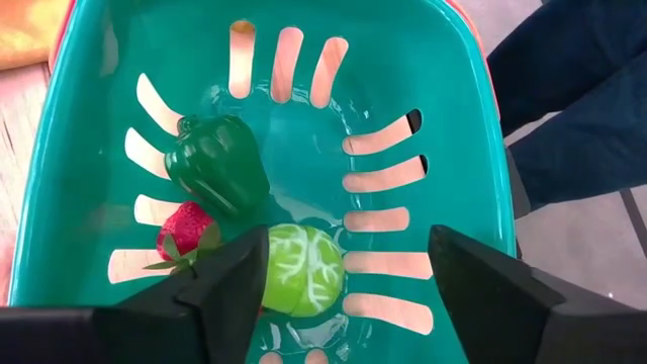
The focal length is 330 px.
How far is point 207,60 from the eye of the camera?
0.612 ft

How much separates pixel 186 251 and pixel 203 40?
0.11 meters

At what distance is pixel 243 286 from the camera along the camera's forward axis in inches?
3.14

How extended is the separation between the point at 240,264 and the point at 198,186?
105 mm

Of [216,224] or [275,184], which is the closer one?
[216,224]

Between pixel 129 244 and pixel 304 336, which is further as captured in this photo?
pixel 304 336

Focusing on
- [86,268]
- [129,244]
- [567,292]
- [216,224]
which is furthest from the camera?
[216,224]

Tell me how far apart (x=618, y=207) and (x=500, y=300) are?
187.2cm

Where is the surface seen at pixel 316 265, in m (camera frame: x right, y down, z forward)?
(-0.004, 0.037, 0.151)

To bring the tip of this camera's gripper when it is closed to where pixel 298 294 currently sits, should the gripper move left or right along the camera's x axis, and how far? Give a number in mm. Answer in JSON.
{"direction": "left", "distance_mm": 22}

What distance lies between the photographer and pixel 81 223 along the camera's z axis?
0.353 feet

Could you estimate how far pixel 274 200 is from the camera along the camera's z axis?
0.688 ft

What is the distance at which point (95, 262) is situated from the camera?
119 millimetres

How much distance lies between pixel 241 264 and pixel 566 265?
5.288 feet

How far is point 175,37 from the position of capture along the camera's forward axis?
162 mm

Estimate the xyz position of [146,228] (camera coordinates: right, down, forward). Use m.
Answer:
(-0.087, 0.021, 0.159)

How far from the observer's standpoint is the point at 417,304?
0.17 metres

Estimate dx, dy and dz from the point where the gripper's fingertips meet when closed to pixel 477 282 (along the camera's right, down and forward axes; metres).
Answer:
(0.027, 0.005, -0.030)

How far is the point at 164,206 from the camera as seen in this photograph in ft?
0.57

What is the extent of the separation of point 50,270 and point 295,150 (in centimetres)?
15.0

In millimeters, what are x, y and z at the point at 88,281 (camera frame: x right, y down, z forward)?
(-82, 34, 112)

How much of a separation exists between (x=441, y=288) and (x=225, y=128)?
128 mm

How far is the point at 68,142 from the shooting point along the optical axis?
0.317 feet

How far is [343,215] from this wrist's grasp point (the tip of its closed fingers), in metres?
0.11

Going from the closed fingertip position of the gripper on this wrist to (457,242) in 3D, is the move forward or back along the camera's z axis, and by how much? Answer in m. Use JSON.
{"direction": "back", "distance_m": 0.018}

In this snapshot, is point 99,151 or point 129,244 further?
point 129,244

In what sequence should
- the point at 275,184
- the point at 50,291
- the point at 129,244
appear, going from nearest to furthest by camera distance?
the point at 50,291, the point at 129,244, the point at 275,184
